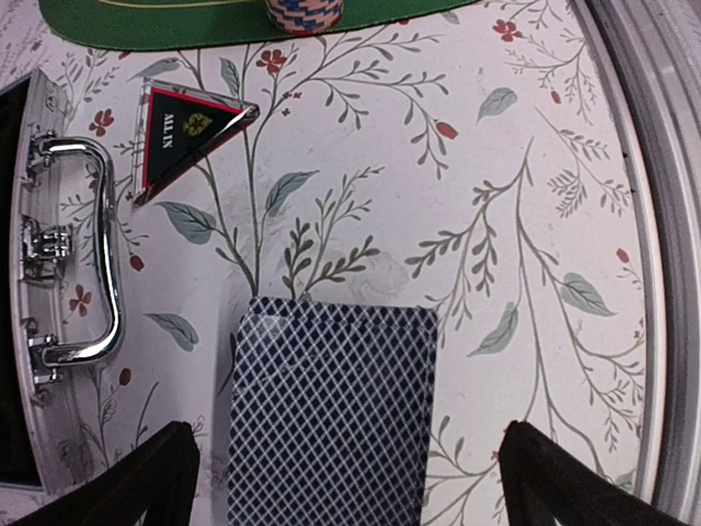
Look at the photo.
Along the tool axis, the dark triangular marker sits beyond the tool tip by 10.2 centimeters.
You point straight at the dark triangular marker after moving 7.6 centimeters left and 7.8 centimeters up.
